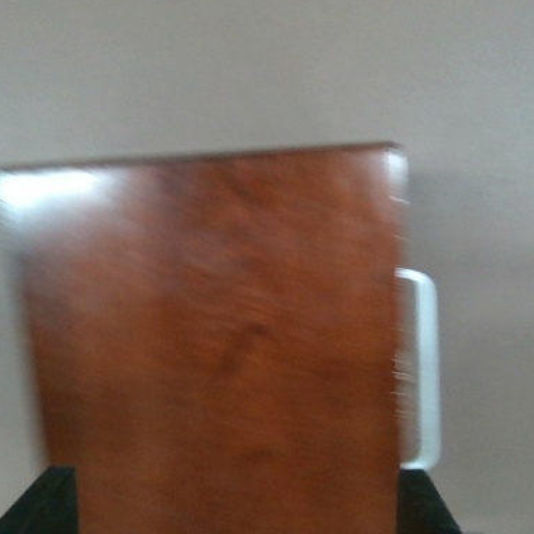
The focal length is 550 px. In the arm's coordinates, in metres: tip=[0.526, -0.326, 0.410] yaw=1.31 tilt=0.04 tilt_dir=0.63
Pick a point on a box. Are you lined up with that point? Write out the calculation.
Box: at (217, 372)
Spot straight below the gripper: (245, 348)
Error right in the picture: about -0.020 m
Error up in the picture: about -0.016 m
Picture right, in the arm's axes = (cos(yaw), sin(yaw)) = (cos(1.31), sin(1.31)) = (0.258, 0.966)
Picture up, in the arm's axes = (-sin(yaw), cos(yaw)) = (-0.966, 0.258)
Move = error right * picture right + error up * picture up = -0.020 * (0.258, 0.966) + (-0.016) * (-0.966, 0.258) = (0.010, -0.023) m
Target = tip + move = (0.526, -0.326) + (0.010, -0.023) = (0.536, -0.349) m
Distance to move = sqrt(0.010^2 + (-0.023)^2) = 0.025 m
Lined up (within 0.02 m)? 0.025 >= 0.02, so no
